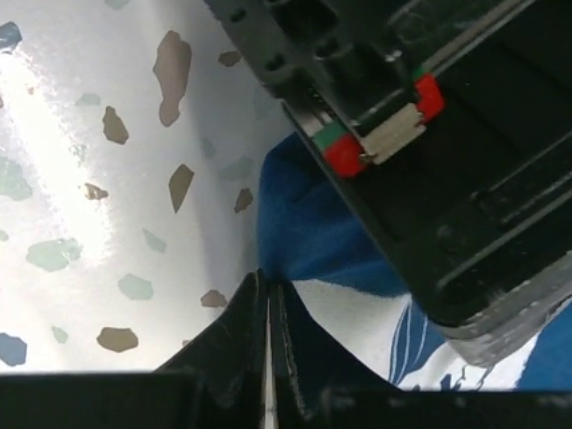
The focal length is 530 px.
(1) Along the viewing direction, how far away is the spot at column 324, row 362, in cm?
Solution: 8.5
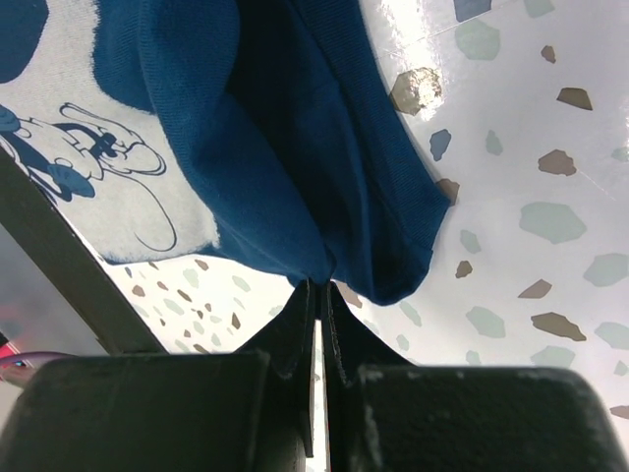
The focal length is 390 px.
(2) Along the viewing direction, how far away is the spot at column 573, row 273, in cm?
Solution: 14.2
